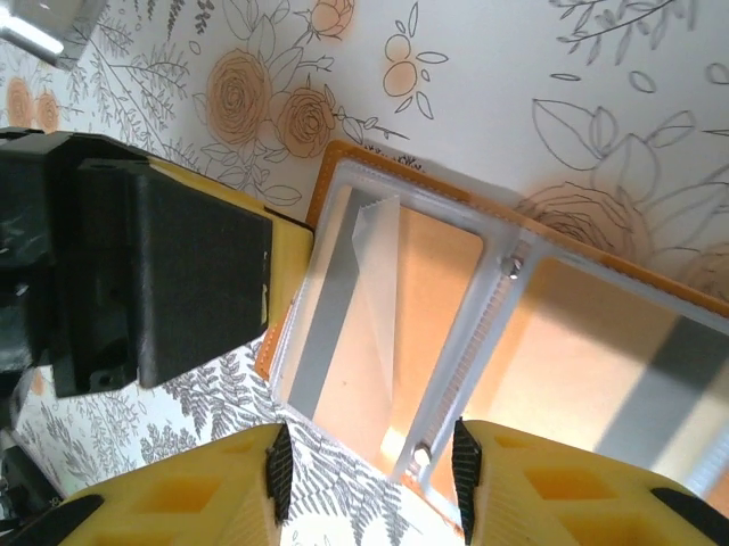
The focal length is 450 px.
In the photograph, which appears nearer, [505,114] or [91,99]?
[505,114]

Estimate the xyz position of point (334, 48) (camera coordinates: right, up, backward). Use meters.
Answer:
(-0.012, 0.082, -0.161)

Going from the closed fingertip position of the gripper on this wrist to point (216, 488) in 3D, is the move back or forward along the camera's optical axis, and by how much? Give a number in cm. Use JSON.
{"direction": "back", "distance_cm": 2.6}

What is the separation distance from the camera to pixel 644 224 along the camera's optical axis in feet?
0.38

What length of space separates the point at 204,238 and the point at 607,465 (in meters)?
0.10

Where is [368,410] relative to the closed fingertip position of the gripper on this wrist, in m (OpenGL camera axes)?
(-0.001, -0.012, -0.062)

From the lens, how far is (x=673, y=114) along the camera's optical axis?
11.1 centimetres

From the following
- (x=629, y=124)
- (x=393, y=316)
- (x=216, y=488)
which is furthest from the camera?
(x=393, y=316)

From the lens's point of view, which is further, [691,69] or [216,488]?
[691,69]

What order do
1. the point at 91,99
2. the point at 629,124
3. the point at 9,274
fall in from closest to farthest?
the point at 9,274 → the point at 629,124 → the point at 91,99

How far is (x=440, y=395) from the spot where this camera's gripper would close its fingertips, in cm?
5.3

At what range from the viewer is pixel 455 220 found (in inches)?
5.18

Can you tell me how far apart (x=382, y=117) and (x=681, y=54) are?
0.282 ft

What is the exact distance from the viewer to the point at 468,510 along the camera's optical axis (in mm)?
83

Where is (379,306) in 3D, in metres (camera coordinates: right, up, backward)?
(0.004, -0.011, -0.147)

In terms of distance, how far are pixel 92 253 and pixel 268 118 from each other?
9.7 centimetres

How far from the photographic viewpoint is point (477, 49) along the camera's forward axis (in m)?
0.13

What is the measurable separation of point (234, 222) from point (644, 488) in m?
0.10

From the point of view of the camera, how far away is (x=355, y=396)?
0.16 meters

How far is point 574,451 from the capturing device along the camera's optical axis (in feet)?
0.24

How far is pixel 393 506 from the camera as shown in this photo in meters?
0.17

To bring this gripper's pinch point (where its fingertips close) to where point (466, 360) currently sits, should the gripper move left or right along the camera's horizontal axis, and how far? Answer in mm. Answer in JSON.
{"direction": "right", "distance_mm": 29}

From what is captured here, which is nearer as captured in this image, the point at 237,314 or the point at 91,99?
the point at 237,314

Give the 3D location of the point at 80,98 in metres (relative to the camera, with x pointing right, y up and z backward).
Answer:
(-0.169, 0.103, -0.259)

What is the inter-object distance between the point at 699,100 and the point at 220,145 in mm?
175

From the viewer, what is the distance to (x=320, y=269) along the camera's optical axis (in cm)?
15.8

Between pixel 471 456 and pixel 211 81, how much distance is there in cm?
18.9
